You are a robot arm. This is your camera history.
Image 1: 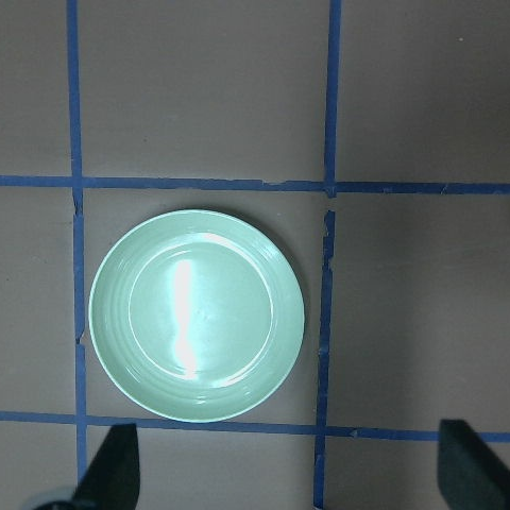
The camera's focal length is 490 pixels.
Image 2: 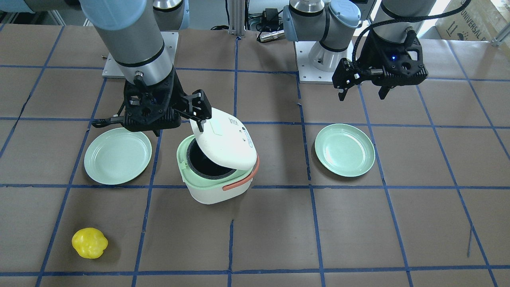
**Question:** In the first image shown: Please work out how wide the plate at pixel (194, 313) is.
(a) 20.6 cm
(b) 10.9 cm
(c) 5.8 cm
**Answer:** a

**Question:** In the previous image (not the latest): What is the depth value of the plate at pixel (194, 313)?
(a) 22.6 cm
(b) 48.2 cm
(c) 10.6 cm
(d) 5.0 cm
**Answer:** b

